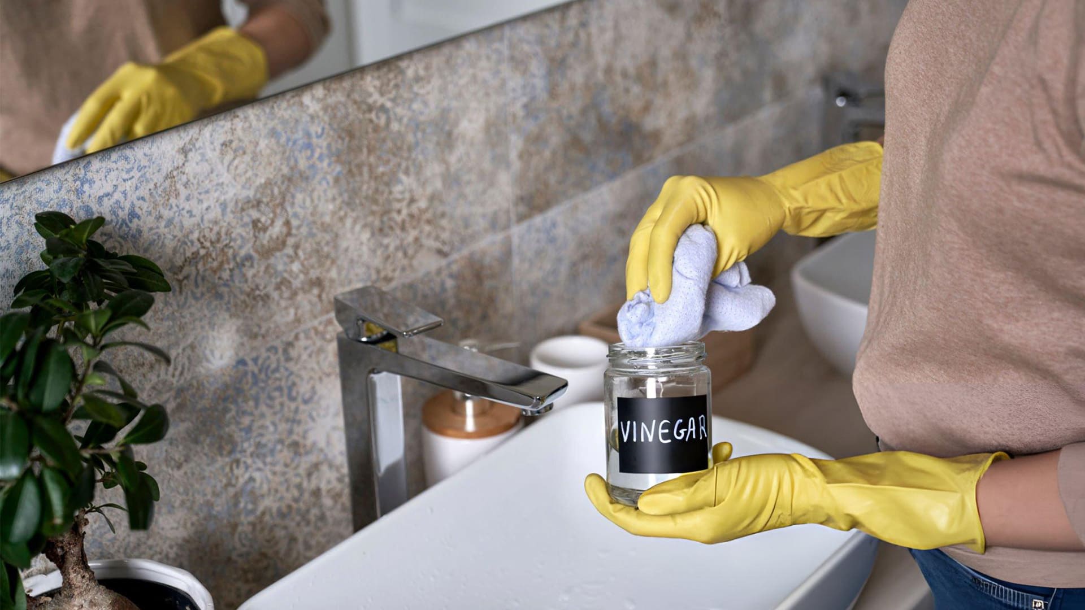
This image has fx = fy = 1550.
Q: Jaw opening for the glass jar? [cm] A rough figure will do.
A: 8 cm
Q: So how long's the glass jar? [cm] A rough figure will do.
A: 12 cm
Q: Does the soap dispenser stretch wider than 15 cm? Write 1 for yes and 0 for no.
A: 0
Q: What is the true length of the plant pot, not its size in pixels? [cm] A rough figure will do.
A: 13 cm
